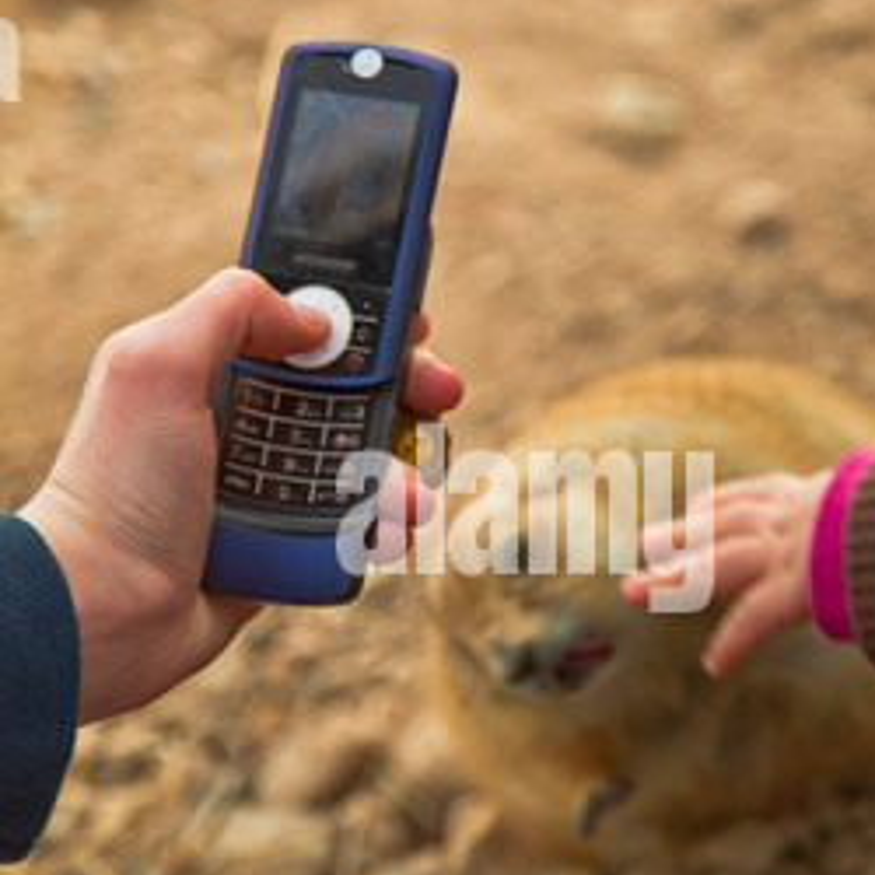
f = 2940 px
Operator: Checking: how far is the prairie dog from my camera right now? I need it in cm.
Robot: 104.2
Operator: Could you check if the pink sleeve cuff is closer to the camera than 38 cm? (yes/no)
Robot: No.
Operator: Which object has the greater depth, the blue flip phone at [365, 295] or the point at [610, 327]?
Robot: point at [610, 327]
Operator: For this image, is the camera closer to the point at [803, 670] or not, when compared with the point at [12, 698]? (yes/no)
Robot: No.
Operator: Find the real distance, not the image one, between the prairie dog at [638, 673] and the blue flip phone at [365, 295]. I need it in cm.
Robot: 27.8
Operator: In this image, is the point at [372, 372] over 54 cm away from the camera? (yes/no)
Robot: Yes.
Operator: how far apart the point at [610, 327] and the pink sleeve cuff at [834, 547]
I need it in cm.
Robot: 41.0
